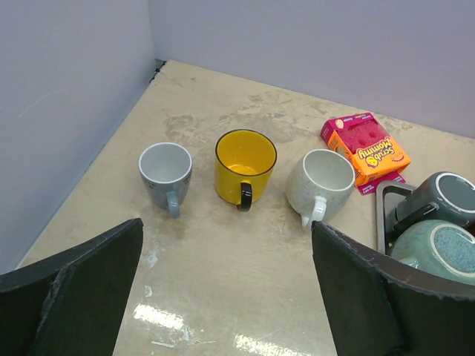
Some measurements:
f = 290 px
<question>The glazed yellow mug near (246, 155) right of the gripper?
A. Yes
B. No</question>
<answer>A. Yes</answer>
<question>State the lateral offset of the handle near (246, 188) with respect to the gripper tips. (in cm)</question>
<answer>1.5 centimetres to the right</answer>
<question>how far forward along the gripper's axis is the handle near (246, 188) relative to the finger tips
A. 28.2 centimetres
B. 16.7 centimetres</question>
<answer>B. 16.7 centimetres</answer>
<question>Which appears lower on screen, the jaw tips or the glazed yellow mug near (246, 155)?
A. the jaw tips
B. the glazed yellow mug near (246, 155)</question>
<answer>A. the jaw tips</answer>
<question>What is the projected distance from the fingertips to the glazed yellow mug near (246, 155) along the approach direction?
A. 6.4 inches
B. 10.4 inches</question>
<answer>B. 10.4 inches</answer>
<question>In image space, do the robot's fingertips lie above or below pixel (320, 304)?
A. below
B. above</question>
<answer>B. above</answer>
